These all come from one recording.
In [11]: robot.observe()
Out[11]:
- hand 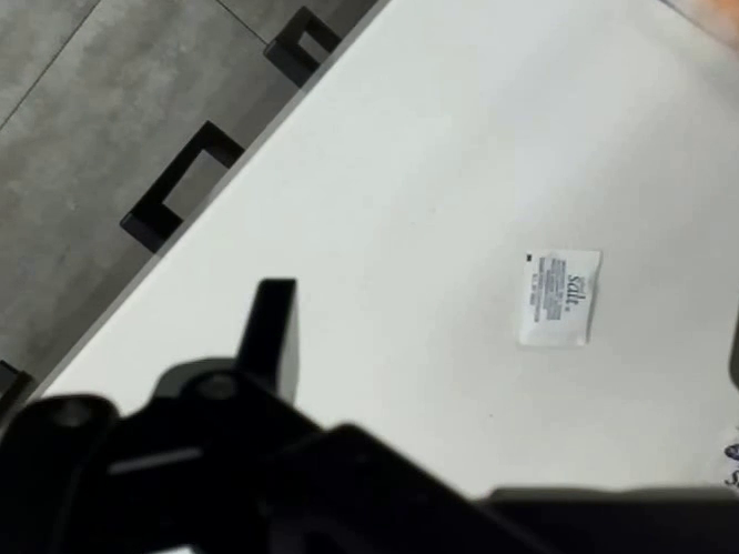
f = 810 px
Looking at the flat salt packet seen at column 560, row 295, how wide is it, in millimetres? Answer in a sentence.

The breadth of the flat salt packet seen at column 560, row 295 is about 26 mm.

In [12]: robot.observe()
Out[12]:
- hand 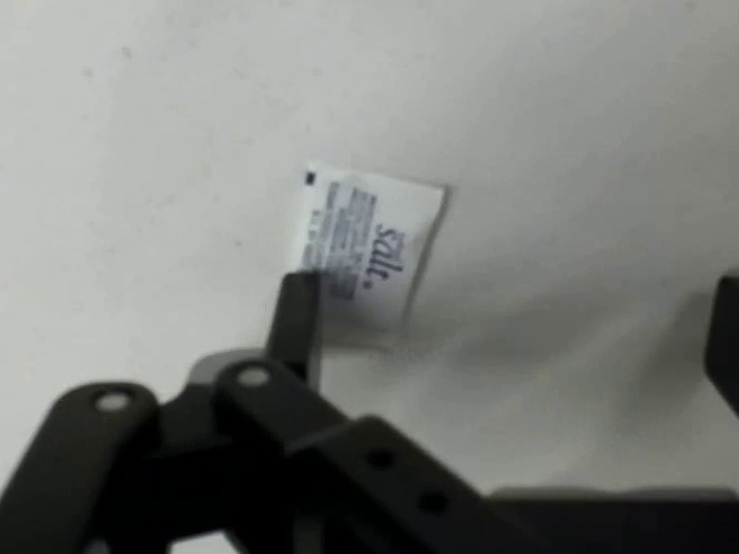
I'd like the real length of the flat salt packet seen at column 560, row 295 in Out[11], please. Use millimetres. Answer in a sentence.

At full length, the flat salt packet seen at column 560, row 295 in Out[11] measures close to 36 mm.

